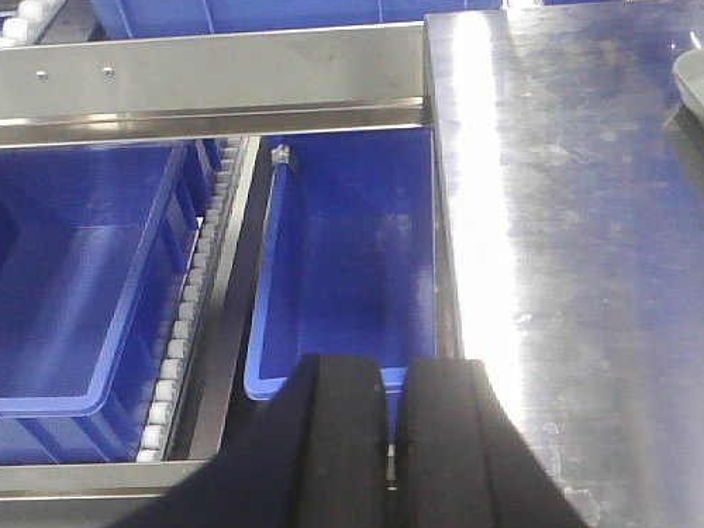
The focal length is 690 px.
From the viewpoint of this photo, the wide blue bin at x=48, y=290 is 1.069 meters away.
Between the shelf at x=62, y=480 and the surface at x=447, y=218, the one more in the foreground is the surface at x=447, y=218.
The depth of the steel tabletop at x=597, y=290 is 0.271 meters.
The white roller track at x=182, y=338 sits 1.010 meters from the camera.
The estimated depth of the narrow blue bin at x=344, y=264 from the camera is 1.082 meters.
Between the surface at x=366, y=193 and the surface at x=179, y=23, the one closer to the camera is the surface at x=179, y=23.
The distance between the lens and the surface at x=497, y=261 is 0.289 meters.
